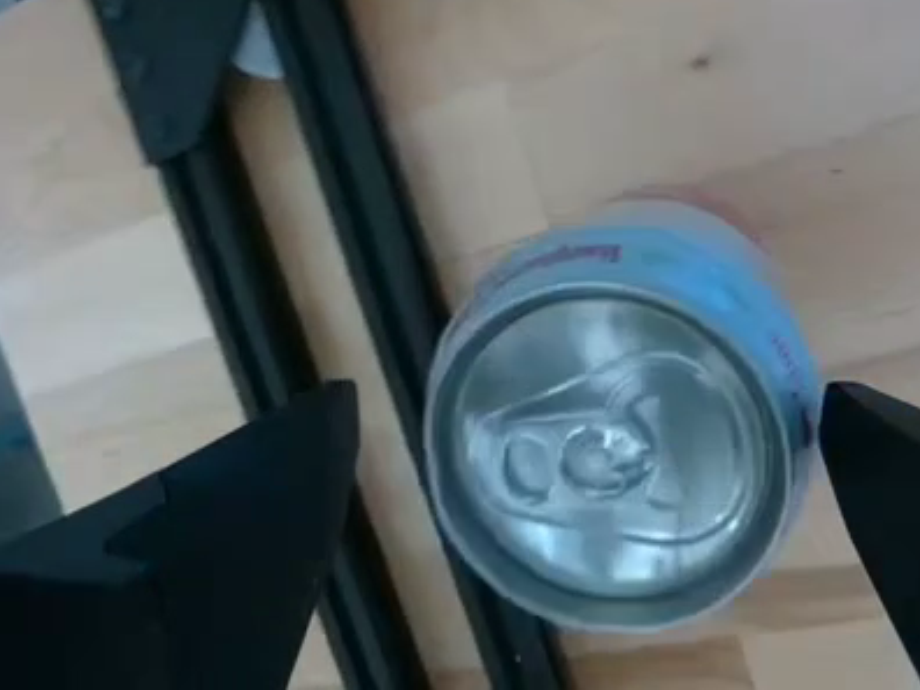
The can is at a depth of 111 mm.
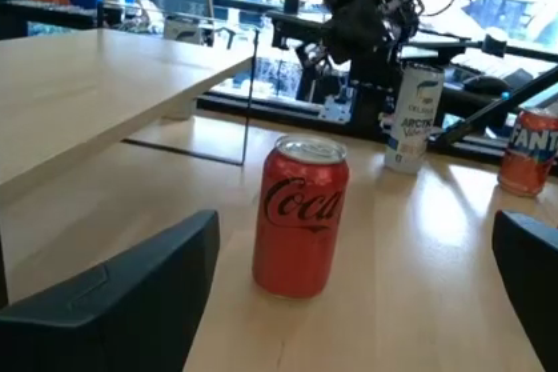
The red Coca-Cola can @ (305, 168) is at a depth of 302 mm.
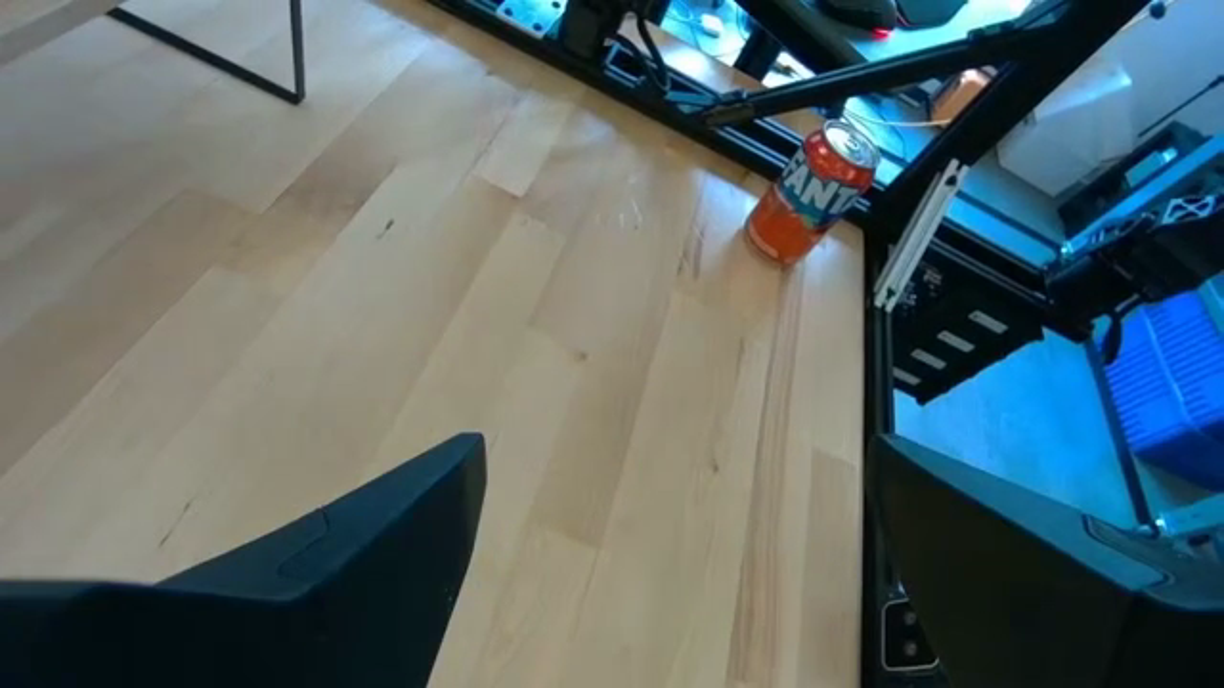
The red can is at a depth of 494 mm.
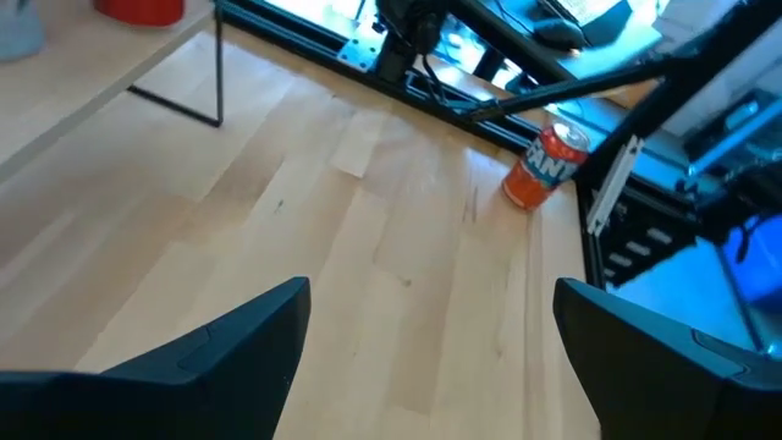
The red can @ (557, 153) is at a depth of 487 mm.
